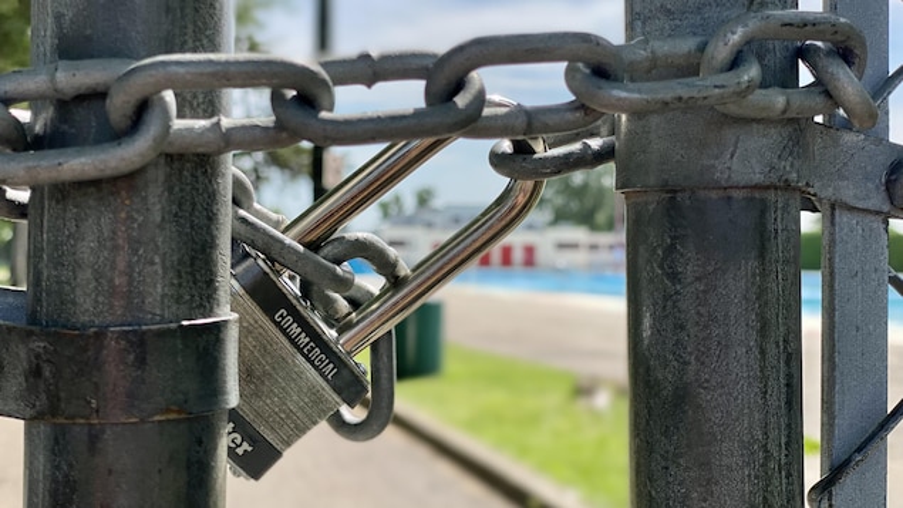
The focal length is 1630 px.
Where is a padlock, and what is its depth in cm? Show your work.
Pixel: (319, 345)
Opposite edges: (228, 438), (512, 182)
Apparent span = sqrt((512 - 228)^2 + (438 - 182)^2) = 382 px
Actual span ≈ 9.4 cm
Distance = focal length * actual span / apparent span = 1630 * 9.4 / 382 = 40.1 cm
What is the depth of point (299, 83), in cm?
30.9
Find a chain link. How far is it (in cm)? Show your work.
Pixel: (789, 33)
Opposite edges: (700, 67), (866, 54)
Apparent span = sqrt((866 - 700)^2 + (67 - 54)^2) = 167 px
Actual span ≈ 3.5 cm
Distance = focal length * actual span / apparent span = 1630 * 3.5 / 167 = 34.2 cm
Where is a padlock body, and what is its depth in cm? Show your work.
Pixel: (282, 369)
Opposite edges: (262, 258), (279, 457)
Apparent span = sqrt((279 - 262)^2 + (457 - 258)^2) = 200 px
Actual span ≈ 4.8 cm
Distance = focal length * actual span / apparent span = 1630 * 4.8 / 200 = 39.1 cm
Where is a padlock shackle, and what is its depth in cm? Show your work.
Pixel: (440, 266)
Opposite edges: (342, 346), (543, 181)
Apparent span = sqrt((543 - 342)^2 + (346 - 181)^2) = 260 px
Actual span ≈ 6.7 cm
Distance = focal length * actual span / apparent span = 1630 * 6.7 / 260 = 42.0 cm
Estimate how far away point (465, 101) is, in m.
0.32
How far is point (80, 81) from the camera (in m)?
0.31
